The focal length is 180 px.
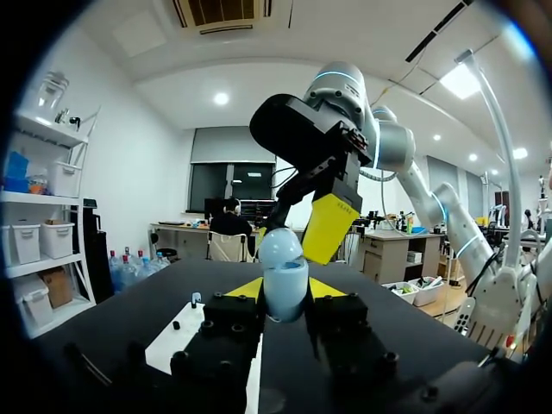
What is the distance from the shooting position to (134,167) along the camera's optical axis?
171.7 centimetres

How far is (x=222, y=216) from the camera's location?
1893mm

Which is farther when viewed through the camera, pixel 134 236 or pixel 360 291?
pixel 134 236

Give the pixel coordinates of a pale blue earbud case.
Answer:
(283, 276)

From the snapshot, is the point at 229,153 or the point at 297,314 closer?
the point at 297,314

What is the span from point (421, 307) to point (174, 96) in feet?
12.278

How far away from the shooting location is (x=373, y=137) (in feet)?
0.870

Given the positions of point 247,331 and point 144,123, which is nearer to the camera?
point 247,331

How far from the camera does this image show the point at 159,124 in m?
2.130

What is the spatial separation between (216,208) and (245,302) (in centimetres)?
266.8

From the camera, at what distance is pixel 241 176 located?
10.087 ft

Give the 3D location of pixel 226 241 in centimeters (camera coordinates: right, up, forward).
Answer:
(-58.2, -31.3, 174.1)

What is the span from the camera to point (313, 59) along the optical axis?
4.577 ft

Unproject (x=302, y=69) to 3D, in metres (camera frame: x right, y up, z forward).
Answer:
(0.188, 1.491, 1.485)

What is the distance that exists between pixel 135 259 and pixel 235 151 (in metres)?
2.367

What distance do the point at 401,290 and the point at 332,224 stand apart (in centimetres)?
173.8

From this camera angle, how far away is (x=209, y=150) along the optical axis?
2.989m

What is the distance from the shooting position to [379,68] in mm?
1311
